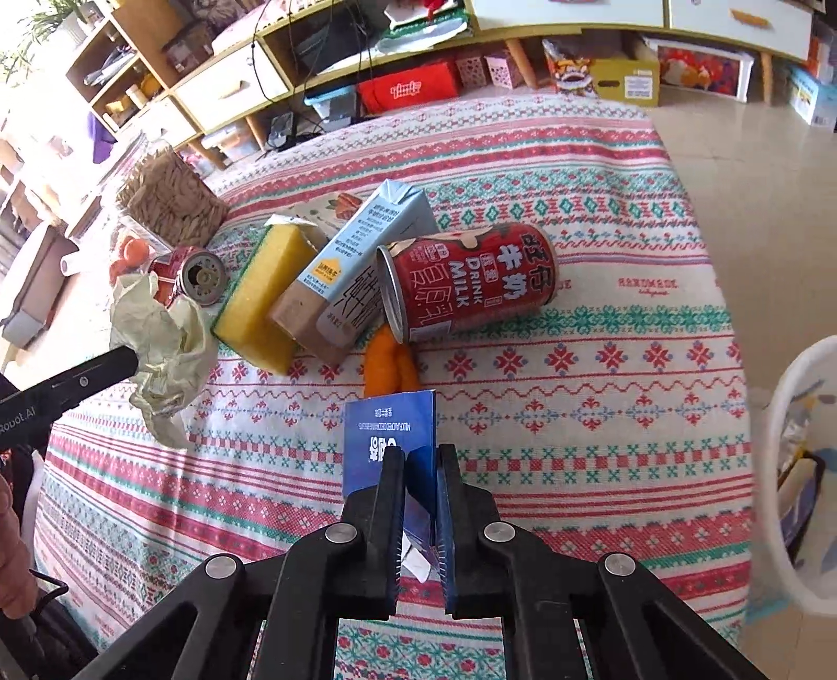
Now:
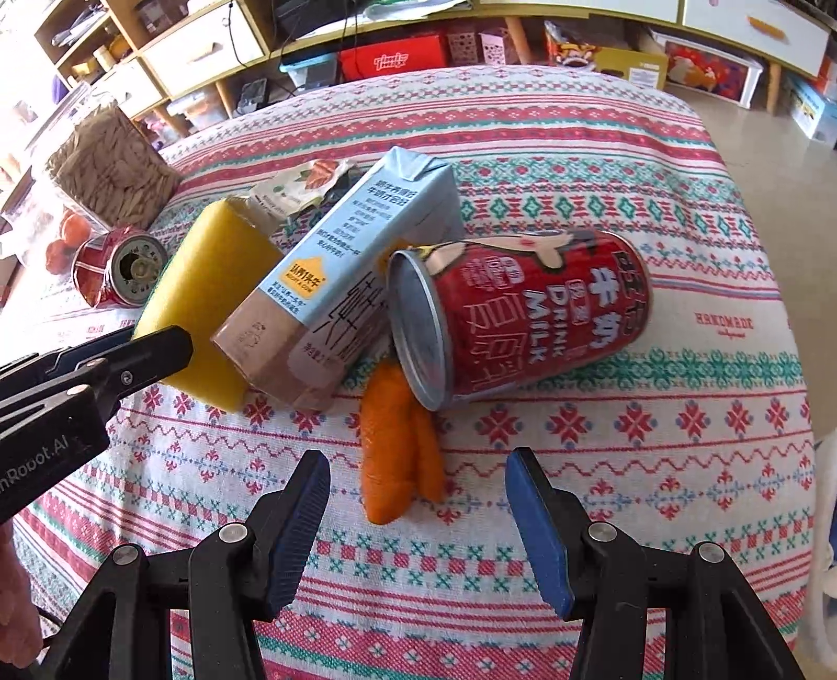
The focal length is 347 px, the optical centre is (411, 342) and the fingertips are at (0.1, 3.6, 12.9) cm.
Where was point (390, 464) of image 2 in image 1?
[380, 393]
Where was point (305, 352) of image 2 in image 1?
[328, 319]
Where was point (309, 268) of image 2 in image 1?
[330, 265]
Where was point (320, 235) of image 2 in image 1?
[337, 244]
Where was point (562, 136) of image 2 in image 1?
[522, 155]
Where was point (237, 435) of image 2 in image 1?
[280, 388]
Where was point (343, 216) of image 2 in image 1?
[352, 231]
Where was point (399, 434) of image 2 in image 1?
[388, 372]
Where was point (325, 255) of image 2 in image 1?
[340, 256]
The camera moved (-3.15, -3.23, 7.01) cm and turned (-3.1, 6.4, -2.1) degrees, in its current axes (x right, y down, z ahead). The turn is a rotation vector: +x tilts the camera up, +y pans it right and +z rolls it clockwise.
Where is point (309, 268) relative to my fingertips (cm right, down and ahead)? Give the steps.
Match in image 1: (330, 265)
Lens distortion: small
Corrected for the turn = (330, 265) rotated by (3.1, -6.4, 2.1) degrees = (290, 238)
Shift in y = 238 − 268 = -30 px
Pixels from centre = 238 − 342 = -104 px
Depth = (focal length × move down − pixels from centre × move ahead) / shift = (347 × (-3.23) − (-104) × 7.01) / (-30) = (-1120.81 − (-729.04)) / (-30) = -391.77 / (-30) = 13.1 cm
Right of the camera ≈ -4.0 cm
Down from the camera ≈ -2.9 cm
Offset = (right, down, depth) − fingertips = (-4.0, -2.9, 13.1) − (0.1, 3.6, 12.9) = (-4.1, -6.5, 0.2) cm
Between the fingers? no
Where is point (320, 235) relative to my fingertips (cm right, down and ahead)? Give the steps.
Match in image 1: (337, 244)
Lens distortion: small
Corrected for the turn = (337, 244) rotated by (3.1, -6.4, 2.1) degrees = (298, 216)
Shift in x = 298 − 320 = -22 px
Pixels from centre = 298 − 411 = -113 px
Depth = (focal length × move right − pixels from centre × move ahead) / shift = (347 × (-3.15) − (-113) × 7.01) / (-22) = (-1093.05 − (-792.13)) / (-22) = -300.92 / (-22) = 13.7 cm
Right of the camera ≈ -3.9 cm
Down from the camera ≈ -4.5 cm
Offset = (right, down, depth) − fingertips = (-3.9, -4.5, 13.7) − (0.1, 3.6, 12.9) = (-4.0, -8.1, 0.8) cm
Between the fingers? no
